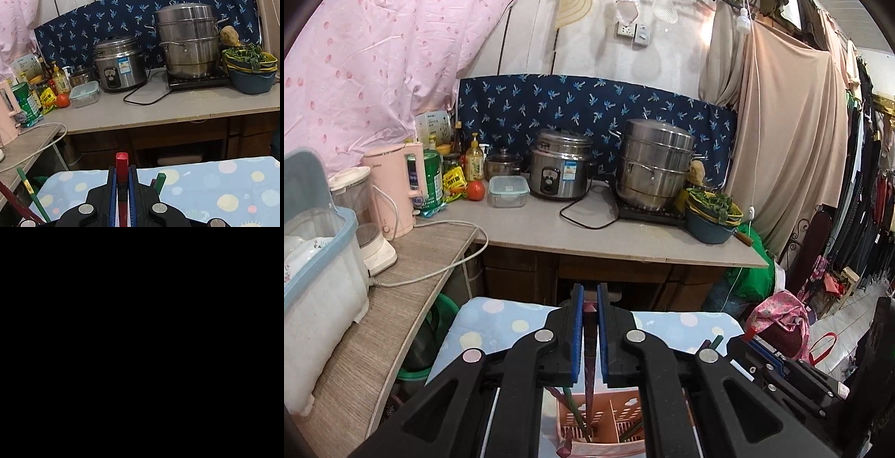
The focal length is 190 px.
Q: Is it the case that pixel [41, 161] is closer to the camera than the blue dotted cloth at [228, 195]? (Y/N)
A: N
Q: How far from the camera would you say pixel [155, 222] is?
A: 6.8 cm.
Q: Give me the range from the camera to pixel [128, 88].
A: 92.0 cm, roughly.
Q: Pixel [92, 73] or pixel [268, 130]: which one is farther away from the camera?
A: Pixel [92, 73] is more distant.
